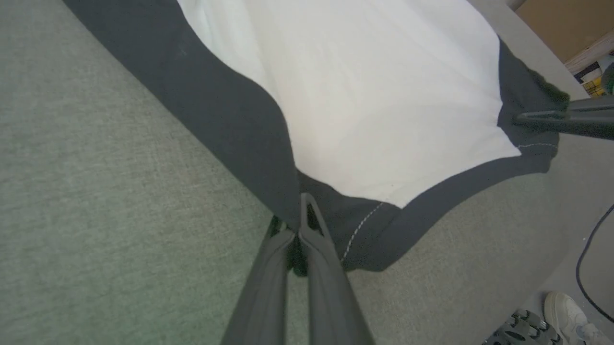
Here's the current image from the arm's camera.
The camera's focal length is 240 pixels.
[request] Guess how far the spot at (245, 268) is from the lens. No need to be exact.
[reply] Roughly 0.11 m.
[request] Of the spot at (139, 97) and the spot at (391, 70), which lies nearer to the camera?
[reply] The spot at (139, 97).
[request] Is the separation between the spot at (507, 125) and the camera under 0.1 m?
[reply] Nope.
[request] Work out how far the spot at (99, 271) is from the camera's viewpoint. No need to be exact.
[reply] Roughly 0.09 m.
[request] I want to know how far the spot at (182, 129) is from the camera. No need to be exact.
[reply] Roughly 0.12 m.
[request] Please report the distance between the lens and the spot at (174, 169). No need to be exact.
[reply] Roughly 0.11 m.
